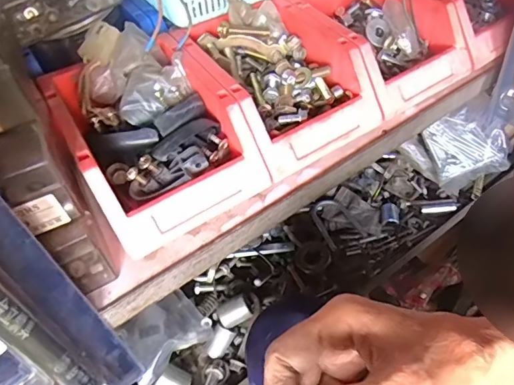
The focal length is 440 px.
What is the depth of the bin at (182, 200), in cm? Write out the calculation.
Edge pixels: (73, 65), (171, 241)
Real size ≈ 14.5 cm
Apparent size = √((171 - 73)² + (241 - 65)²) = 201 px
Distance from the camera = focal length · real size / apparent size = 440 · 14.5 / 201 = 31.7 cm
